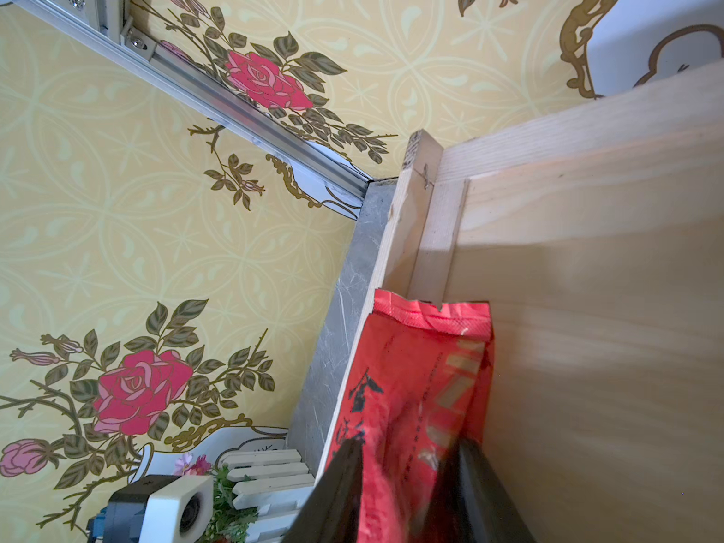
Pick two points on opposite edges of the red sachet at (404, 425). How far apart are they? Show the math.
Physical size ≈ 5.0 cm
Endpoints: (339, 412), (480, 440)
Apparent size = √((480 - 339)² + (440 - 412)²) = 144 px
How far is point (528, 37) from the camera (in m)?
0.252
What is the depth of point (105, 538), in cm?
17.9
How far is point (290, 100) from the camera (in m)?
0.457
